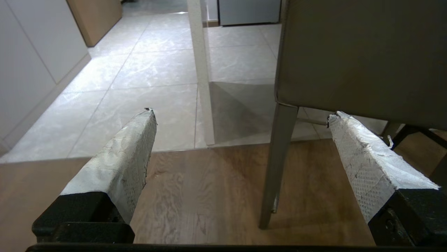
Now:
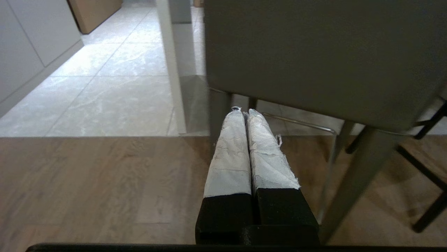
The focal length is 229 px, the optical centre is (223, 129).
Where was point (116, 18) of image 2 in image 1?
[119, 28]
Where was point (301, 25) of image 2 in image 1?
[413, 31]
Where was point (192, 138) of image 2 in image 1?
[222, 149]
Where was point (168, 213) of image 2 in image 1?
[213, 232]
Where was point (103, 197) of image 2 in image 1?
[141, 220]
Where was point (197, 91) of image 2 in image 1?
[217, 99]
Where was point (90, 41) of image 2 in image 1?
[97, 54]
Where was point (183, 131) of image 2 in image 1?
[212, 142]
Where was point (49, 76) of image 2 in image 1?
[61, 94]
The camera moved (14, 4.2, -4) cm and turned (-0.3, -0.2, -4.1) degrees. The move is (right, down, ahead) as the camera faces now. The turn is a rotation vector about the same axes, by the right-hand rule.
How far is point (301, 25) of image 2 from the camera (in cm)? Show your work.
Same point in image 1: (413, 31)
Lens distortion: small
Without the rotation = (413, 31) rotated by (0.3, 0.2, 4.1) degrees = (421, 43)
Disparity in x = 421 - 301 = 120 px
Pixels from centre = 421 - 223 = 198 px
Depth = (focal length · move right - pixels from centre · move ahead) / disparity = (229 · 14 - 198 · (-4)) / 120 = (3206 - (-792)) / 120 = 3998 / 120 = 33.3 cm
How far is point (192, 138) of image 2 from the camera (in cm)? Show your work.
Same point in image 1: (222, 149)
Lens distortion: small
Without the rotation = (222, 149) rotated by (0.3, 0.2, 4.1) degrees = (221, 148)
Disparity in x = 221 - 192 = 29 px
Pixels from centre = 221 - 223 = -2 px
Depth = (focal length · move right - pixels from centre · move ahead) / disparity = (229 · 14 - (-2) · (-4)) / 29 = (3206 - 8) / 29 = 3198 / 29 = 110.3 cm
